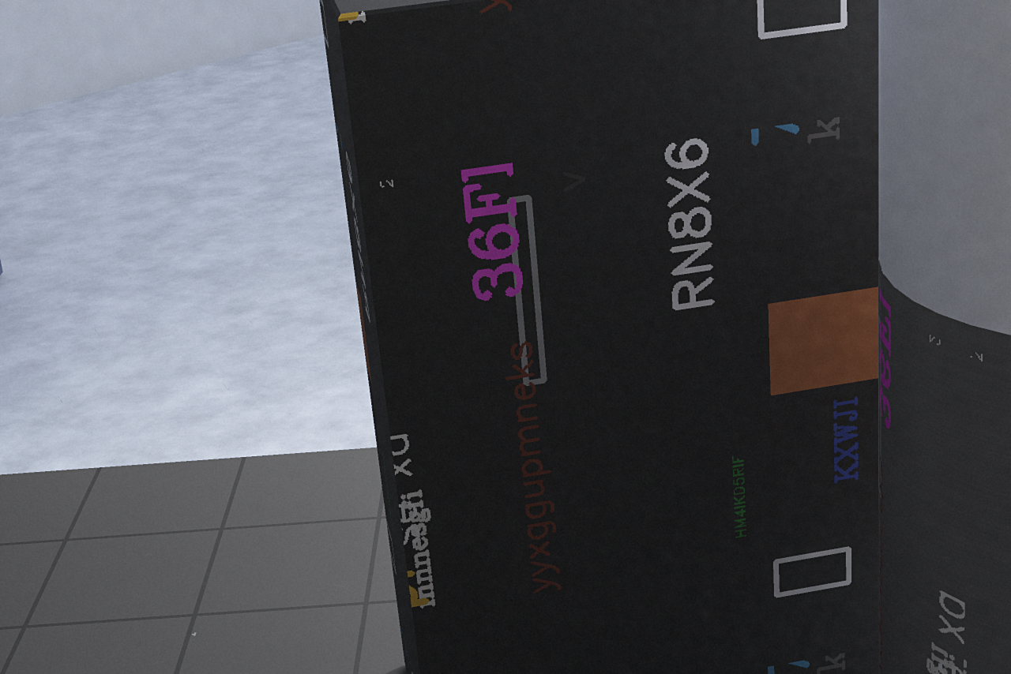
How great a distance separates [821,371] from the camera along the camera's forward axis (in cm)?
43.1

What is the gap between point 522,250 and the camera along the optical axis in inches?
15.93

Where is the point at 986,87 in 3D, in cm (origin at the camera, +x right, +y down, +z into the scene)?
(8.1, -4.2, 29.6)

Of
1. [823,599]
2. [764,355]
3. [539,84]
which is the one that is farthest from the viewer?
[823,599]

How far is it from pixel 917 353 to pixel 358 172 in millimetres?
132

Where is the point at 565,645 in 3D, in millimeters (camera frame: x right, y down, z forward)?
(15, 79, 448)

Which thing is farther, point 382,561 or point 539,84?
point 382,561

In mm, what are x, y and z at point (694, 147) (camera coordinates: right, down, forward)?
(44, -44, 403)

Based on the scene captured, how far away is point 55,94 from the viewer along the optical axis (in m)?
3.670

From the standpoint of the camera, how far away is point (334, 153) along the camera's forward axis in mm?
3169

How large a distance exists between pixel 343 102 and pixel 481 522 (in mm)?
108

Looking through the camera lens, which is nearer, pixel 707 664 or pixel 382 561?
pixel 707 664

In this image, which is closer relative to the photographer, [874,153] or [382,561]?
[874,153]

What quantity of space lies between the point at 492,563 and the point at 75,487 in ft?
0.805

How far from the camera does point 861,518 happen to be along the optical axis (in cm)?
45.0

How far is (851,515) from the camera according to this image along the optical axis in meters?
0.449

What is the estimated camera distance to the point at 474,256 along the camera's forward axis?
1.322 ft

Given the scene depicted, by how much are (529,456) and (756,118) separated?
9.7 cm

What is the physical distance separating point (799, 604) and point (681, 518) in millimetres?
44

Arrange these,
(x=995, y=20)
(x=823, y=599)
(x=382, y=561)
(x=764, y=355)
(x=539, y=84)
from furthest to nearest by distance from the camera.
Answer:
(x=382, y=561) > (x=823, y=599) > (x=764, y=355) > (x=539, y=84) > (x=995, y=20)

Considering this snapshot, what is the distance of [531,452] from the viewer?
42.5 cm

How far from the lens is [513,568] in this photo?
436mm
